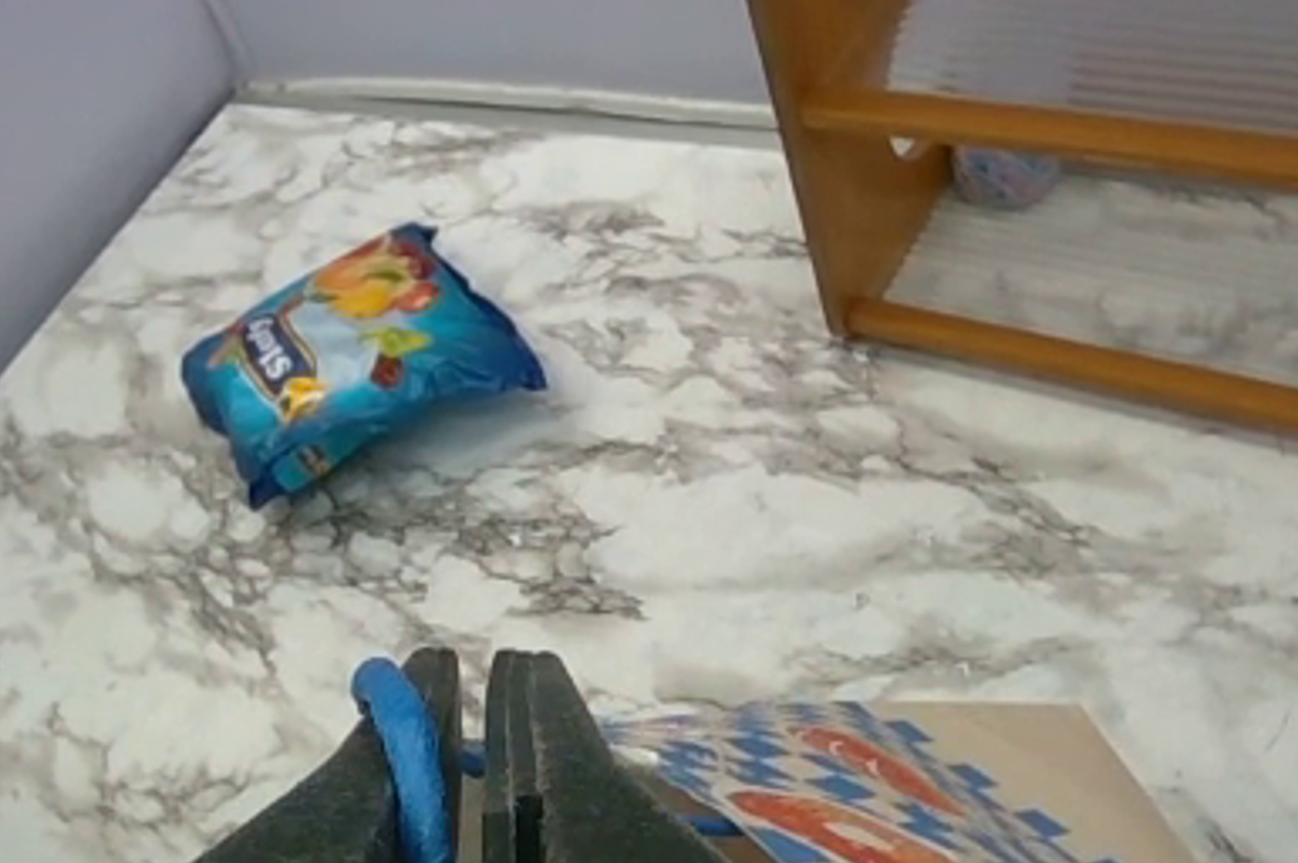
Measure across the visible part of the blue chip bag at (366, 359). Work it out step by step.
Real size ≈ 16.9 cm
Opposite edges: (220, 432), (485, 300)
Apparent size = √((485 - 220)² + (432 - 300)²) = 296 px
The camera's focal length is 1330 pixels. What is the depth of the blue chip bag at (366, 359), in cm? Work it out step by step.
Distance = focal length × real size / apparent size = 1330 × 16.9 / 296 = 75.9 cm
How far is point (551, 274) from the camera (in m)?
0.81
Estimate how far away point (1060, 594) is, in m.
0.58
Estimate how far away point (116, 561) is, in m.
0.79
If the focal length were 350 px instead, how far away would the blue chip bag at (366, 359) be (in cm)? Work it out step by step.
Distance = focal length × real size / apparent size = 350 × 16.9 / 296 = 20.0 cm
